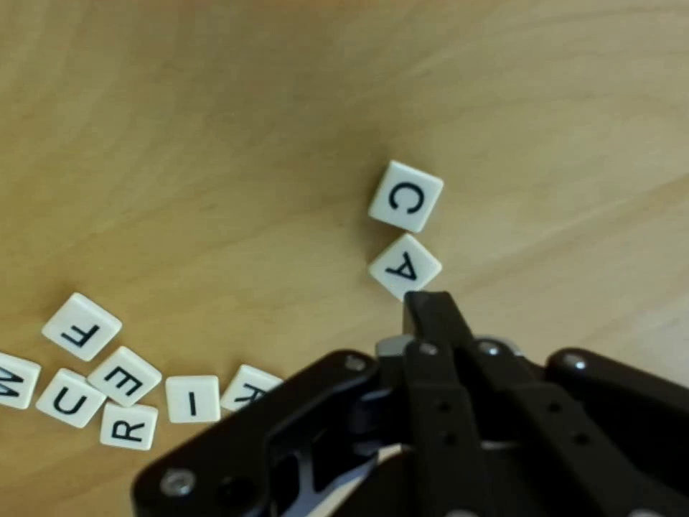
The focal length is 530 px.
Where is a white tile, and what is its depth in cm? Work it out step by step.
Pixel: (82, 327)
Edges: (57, 311), (105, 344)
Apparent size = √((105 − 57)² + (344 − 311)²) = 58 px
Physical size ≈ 1.8 cm
Depth = focal length × physical size / apparent size = 530 × 1.8 / 58 = 16.4 cm
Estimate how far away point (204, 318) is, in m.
0.18
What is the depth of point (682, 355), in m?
0.21
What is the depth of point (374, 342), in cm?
19.3
